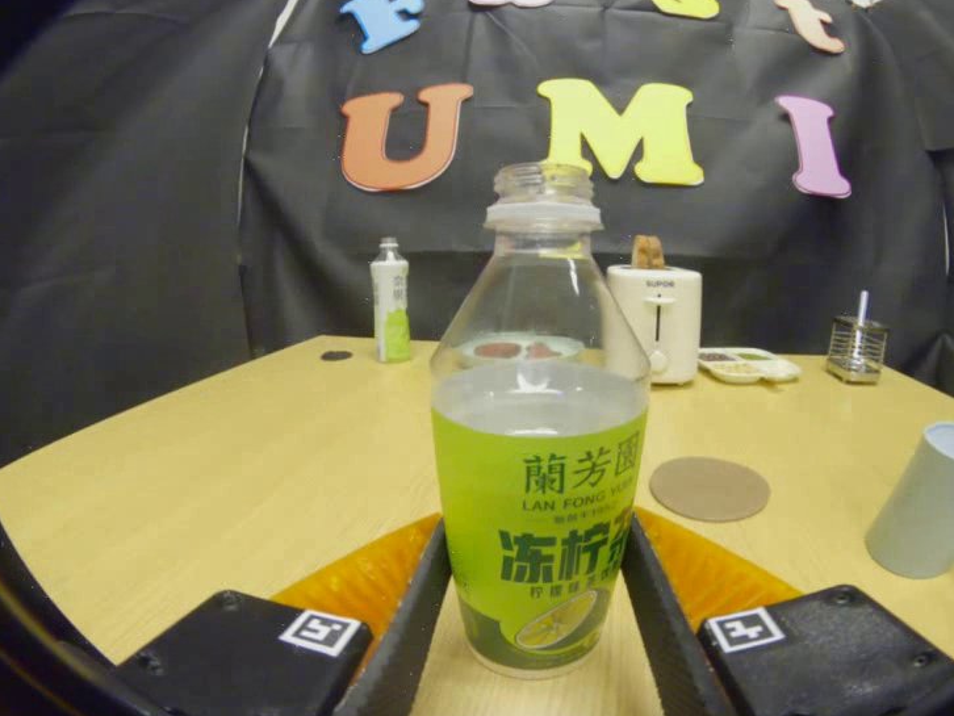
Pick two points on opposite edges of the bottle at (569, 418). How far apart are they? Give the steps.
Physical size: about 5.6 cm
Edges: (434, 425), (645, 415)
Apparent size = sqrt((645 - 434)^2 + (425 - 415)^2) = 211 px
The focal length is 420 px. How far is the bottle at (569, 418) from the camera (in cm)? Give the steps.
Depth = focal length * physical size / apparent size = 420 * 5.6 / 211 = 11.1 cm
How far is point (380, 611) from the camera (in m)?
0.08
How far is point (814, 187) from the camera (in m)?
0.68
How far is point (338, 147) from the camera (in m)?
0.78
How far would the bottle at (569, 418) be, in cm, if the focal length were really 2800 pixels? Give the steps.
Depth = focal length * physical size / apparent size = 2800 * 5.6 / 211 = 74.3 cm
